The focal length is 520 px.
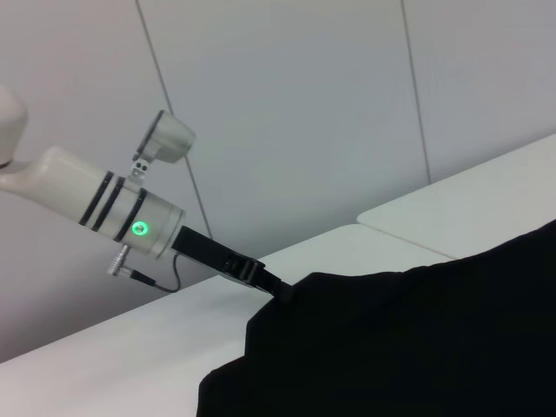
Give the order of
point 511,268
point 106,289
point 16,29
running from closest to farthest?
point 511,268 < point 16,29 < point 106,289

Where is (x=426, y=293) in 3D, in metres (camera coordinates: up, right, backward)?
(-0.088, 0.153, -0.561)

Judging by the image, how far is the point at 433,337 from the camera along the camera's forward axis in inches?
19.01

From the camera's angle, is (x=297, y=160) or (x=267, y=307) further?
(x=297, y=160)

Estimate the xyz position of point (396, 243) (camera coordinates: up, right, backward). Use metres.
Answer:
(-0.046, 0.155, -0.721)

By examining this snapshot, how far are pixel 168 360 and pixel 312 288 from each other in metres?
0.183

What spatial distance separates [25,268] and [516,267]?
64.1cm

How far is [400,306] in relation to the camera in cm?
54.9

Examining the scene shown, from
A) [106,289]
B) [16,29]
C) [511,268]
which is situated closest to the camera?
[511,268]

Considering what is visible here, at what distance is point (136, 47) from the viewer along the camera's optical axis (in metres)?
0.735

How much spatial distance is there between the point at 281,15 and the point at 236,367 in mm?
523

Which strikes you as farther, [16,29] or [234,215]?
[234,215]

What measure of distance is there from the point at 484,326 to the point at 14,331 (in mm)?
640

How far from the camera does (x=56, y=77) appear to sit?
28.03 inches

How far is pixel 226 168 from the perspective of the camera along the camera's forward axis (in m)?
0.822

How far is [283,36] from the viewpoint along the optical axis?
2.617 feet

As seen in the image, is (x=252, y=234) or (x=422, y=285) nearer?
(x=422, y=285)

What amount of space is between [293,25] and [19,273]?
0.536 meters

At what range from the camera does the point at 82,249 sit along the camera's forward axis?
77.5 cm

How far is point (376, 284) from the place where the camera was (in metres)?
0.611

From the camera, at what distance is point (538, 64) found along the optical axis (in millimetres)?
964

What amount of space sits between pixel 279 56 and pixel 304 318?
422mm

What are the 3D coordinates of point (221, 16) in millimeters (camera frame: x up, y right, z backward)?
(278, -89, -762)
